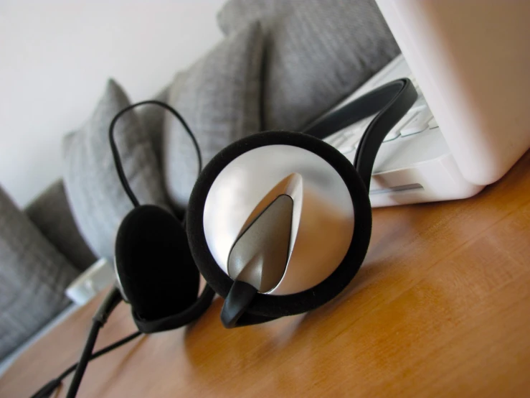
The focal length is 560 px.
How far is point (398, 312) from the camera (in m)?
0.178
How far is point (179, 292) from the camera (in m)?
0.267
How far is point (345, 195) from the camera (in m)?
0.191
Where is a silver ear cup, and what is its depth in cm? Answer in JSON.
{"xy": [308, 212], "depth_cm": 18.2}
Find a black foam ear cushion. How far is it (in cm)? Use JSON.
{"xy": [321, 288], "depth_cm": 19.3}
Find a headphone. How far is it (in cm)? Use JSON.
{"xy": [273, 217], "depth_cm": 18.3}
